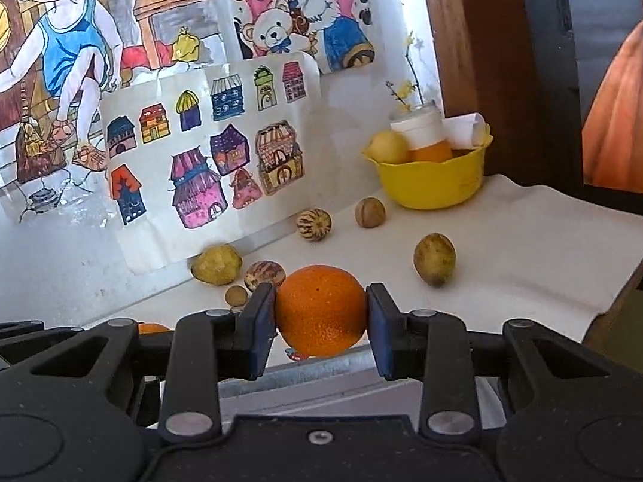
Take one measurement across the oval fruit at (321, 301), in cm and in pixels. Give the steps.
Real size ~ 2.9 cm
Endpoints: (321, 265), (321, 356)
Size in pixels = 356 - 265 = 91 px
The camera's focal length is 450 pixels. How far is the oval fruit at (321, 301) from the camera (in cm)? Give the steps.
Distance from the camera = focal length * real size / size in pixels = 450 * 2.9 / 91 = 14.3 cm
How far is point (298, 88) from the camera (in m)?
0.70
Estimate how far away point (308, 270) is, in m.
0.14
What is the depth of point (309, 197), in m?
0.74
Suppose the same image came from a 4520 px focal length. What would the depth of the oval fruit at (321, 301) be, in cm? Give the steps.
Distance from the camera = focal length * real size / size in pixels = 4520 * 2.9 / 91 = 144.0 cm
